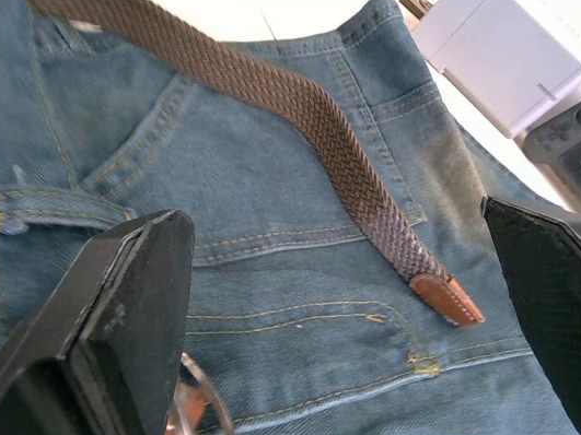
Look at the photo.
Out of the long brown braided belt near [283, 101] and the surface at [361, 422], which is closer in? The surface at [361, 422] is closer.
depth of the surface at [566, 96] Depth: 49.0 centimeters.
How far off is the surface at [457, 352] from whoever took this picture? The camera is 21.9 centimeters from the surface at [457, 352].
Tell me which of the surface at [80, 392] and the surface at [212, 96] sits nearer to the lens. It's the surface at [80, 392].
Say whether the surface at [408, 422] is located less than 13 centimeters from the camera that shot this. No
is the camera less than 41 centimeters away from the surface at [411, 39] Yes
